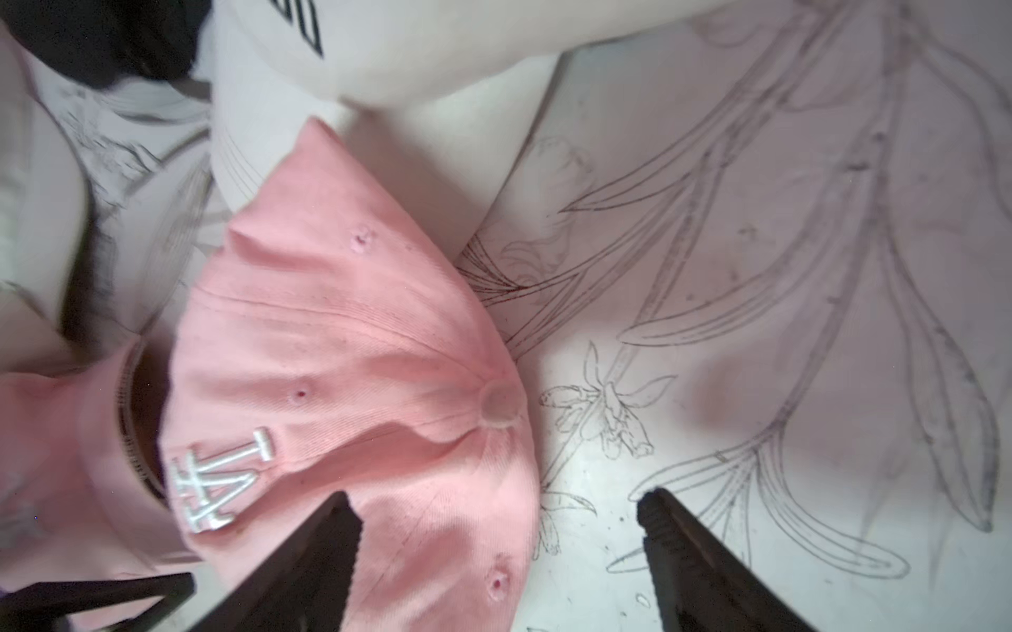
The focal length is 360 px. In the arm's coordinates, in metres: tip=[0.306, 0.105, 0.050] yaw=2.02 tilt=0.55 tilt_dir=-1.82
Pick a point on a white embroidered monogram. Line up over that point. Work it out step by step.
White embroidered monogram: pixel (205, 477)
Going straight down, the gripper lands at: (536, 459)
Offset right in the image ≈ -0.121 m
Offset up in the image ≈ -0.015 m
Image right, in the arm's axes = (cos(yaw), sin(yaw)) = (cos(2.02), sin(2.02)) = (-0.434, 0.901)
Image up, in the arm's axes = (-sin(yaw), cos(yaw)) = (-0.901, -0.434)
Move = offset right · image right + offset up · image up = -0.121 · (-0.434, 0.901) + (-0.015) · (-0.901, -0.434) = (0.066, -0.103) m
Goal = tip + move = (0.306, 0.105) + (0.066, -0.103) = (0.372, 0.002) m
Length of the move = √(0.066² + (-0.103)²) = 0.122 m
Lined up to begin with (within 0.02 m)? 0.122 ≥ 0.02, so no
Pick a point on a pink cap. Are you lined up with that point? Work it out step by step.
Pink cap: pixel (346, 380)
Going straight down, the gripper lands at: (536, 459)
Offset right in the image ≈ -0.059 m
Offset up in the image ≈ 0.025 m
Image right, in the arm's axes = (cos(yaw), sin(yaw)) = (cos(2.02), sin(2.02)) = (-0.434, 0.901)
Image up, in the arm's axes = (-sin(yaw), cos(yaw)) = (-0.901, -0.434)
Move = offset right · image right + offset up · image up = -0.059 · (-0.434, 0.901) + 0.025 · (-0.901, -0.434) = (0.003, -0.064) m
Goal = tip + move = (0.306, 0.105) + (0.003, -0.064) = (0.309, 0.041) m
Length of the move = √(0.003² + (-0.064)²) = 0.064 m
Lined up (within 0.02 m)? 0.064 ≥ 0.02, so no
